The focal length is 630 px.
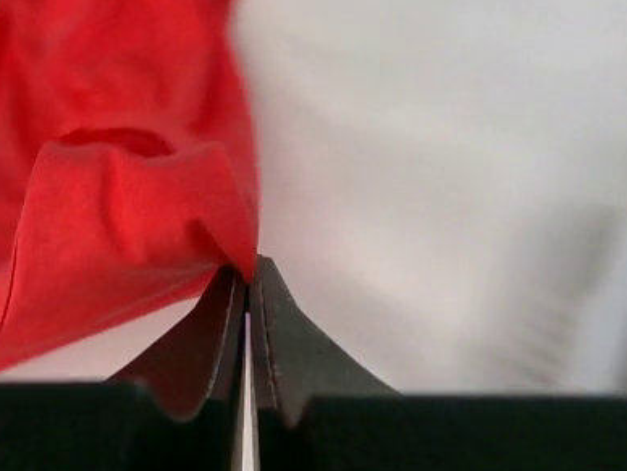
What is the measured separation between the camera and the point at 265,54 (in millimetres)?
409

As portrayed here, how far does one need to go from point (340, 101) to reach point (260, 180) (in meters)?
0.070

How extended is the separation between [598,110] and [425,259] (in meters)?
0.127

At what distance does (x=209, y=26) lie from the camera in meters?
0.393

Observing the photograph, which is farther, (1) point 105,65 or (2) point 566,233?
(1) point 105,65

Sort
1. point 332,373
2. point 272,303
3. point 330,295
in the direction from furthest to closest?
point 330,295 → point 272,303 → point 332,373

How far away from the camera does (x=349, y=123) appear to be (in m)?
0.385

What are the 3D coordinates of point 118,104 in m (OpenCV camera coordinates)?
(-0.120, -0.081, 0.375)

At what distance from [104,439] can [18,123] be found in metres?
0.414

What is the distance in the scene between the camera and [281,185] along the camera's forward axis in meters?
0.382

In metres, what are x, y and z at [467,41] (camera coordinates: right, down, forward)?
(0.093, -0.118, 0.387)

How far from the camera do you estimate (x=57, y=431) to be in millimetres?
33

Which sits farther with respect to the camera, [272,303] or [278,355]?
[272,303]

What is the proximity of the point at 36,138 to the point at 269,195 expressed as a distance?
156 millimetres

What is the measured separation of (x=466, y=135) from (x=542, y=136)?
41 millimetres

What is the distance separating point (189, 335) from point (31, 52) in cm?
37.2

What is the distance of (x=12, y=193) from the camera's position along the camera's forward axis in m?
0.379

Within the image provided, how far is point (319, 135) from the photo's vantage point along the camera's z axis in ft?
1.269

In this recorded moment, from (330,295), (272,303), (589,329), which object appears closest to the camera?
(272,303)

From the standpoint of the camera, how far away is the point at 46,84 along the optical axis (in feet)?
1.283

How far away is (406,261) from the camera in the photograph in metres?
0.356

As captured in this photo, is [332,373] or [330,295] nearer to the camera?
[332,373]

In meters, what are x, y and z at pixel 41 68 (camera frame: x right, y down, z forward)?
(-0.179, -0.109, 0.394)
